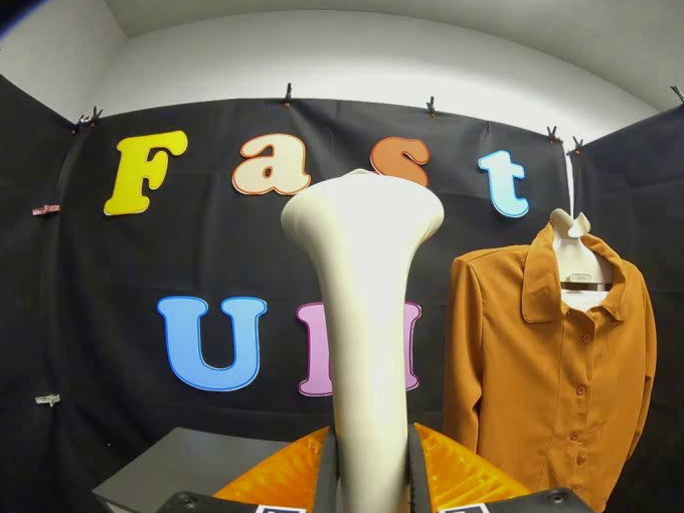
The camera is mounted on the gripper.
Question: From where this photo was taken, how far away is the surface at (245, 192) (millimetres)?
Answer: 953 mm

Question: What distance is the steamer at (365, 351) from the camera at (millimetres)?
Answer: 122 mm

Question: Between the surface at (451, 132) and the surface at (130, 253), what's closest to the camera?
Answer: the surface at (130, 253)

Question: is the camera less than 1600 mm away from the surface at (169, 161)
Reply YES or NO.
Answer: YES

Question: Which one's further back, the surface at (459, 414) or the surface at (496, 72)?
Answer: the surface at (496, 72)

